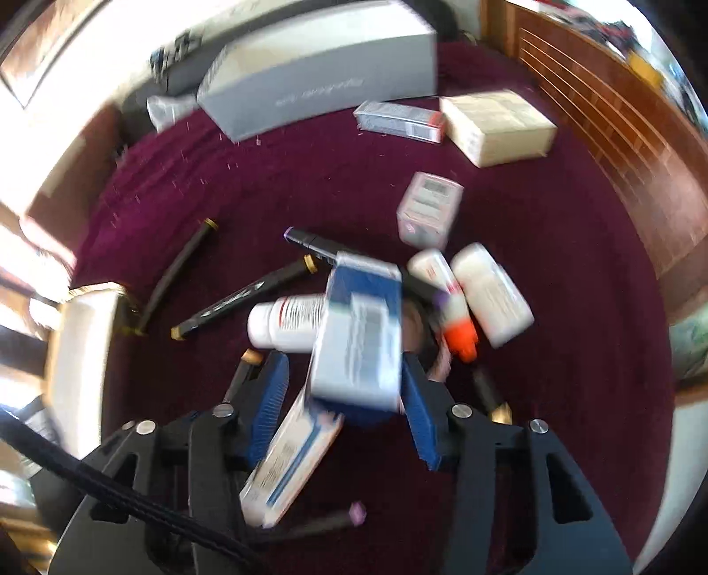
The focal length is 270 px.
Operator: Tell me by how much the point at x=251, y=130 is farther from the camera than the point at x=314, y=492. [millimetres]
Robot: That's about 163 millimeters.
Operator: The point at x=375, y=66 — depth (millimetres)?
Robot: 231 millimeters or so.
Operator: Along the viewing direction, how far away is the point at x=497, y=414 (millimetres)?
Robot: The camera is 133 millimeters from the point at x=497, y=414.
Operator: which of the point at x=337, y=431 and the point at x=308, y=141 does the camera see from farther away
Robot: The point at x=308, y=141, I'd say.
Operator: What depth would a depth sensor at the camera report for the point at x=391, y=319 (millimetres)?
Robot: Close to 117 millimeters.
